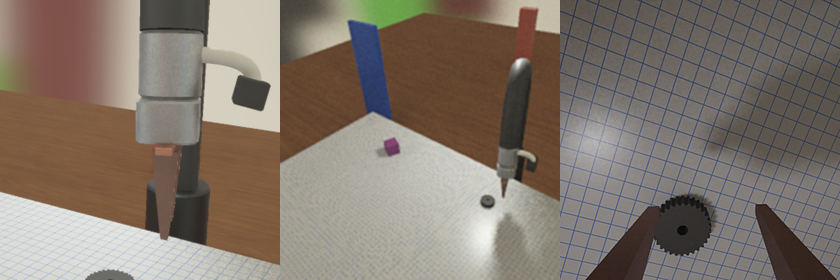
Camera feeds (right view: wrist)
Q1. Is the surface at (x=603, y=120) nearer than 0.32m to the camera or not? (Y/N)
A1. Y

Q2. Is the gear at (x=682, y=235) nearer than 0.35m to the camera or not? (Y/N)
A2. Y

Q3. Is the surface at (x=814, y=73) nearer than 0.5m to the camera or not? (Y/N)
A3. Y

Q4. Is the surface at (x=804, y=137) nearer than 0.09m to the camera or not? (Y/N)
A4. N

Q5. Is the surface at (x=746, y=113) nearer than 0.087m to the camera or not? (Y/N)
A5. N

